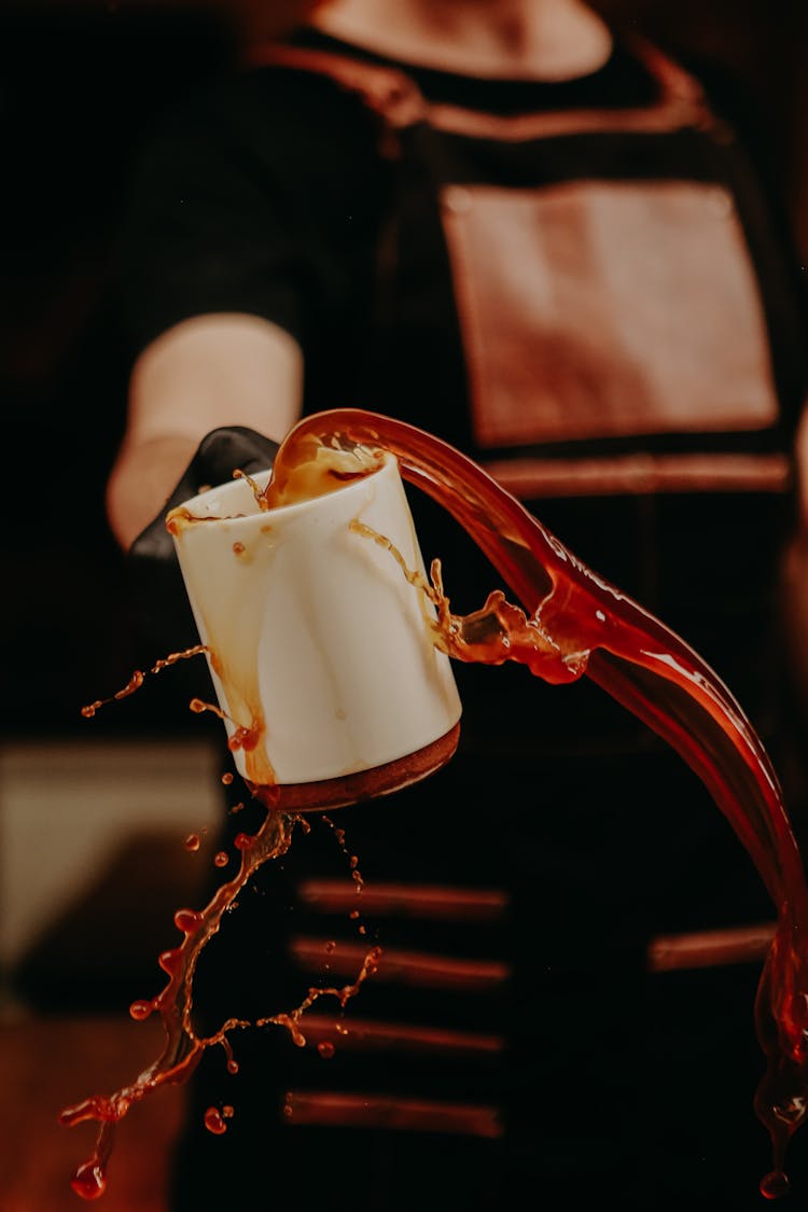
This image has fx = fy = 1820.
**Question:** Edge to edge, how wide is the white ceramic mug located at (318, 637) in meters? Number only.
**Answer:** 0.072

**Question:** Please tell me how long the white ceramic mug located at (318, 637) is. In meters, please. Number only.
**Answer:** 0.108

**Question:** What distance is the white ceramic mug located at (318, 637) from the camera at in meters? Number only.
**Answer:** 0.572

